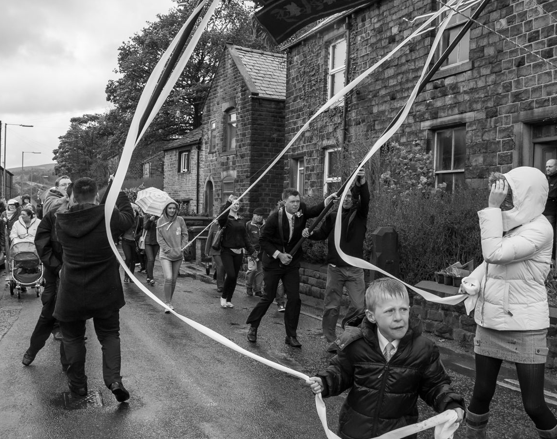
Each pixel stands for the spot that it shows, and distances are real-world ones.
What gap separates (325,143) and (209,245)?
6.18 meters

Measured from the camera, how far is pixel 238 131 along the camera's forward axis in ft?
80.8

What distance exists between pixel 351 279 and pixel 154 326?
3.14 metres

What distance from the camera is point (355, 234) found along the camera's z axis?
7.59 m

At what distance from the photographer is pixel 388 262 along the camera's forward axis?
27.8 feet

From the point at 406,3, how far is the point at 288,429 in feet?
39.7

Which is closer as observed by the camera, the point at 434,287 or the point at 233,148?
the point at 434,287

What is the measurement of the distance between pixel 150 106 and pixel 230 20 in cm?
4203

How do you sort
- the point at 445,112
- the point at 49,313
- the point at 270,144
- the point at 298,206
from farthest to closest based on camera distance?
the point at 270,144 > the point at 445,112 > the point at 298,206 > the point at 49,313

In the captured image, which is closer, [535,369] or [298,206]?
[535,369]

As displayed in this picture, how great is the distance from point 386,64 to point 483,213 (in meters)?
12.0

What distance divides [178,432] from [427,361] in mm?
2459

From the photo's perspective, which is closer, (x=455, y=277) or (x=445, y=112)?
(x=455, y=277)

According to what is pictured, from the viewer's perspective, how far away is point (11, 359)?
22.5 ft

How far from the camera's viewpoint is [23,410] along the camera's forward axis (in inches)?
201

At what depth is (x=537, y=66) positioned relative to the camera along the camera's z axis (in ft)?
34.8

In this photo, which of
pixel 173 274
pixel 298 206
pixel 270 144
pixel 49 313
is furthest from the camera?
pixel 270 144

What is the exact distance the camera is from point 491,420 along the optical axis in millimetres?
4918

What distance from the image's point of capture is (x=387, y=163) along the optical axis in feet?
44.2

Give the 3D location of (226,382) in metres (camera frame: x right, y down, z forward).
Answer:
(-0.52, 1.62, 5.97)

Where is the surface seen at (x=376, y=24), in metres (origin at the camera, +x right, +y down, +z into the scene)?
(2.52, -4.98, 15.57)

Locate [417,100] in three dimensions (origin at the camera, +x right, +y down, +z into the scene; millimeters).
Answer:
(3080, -2652, 13460)

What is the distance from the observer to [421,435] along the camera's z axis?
456 centimetres
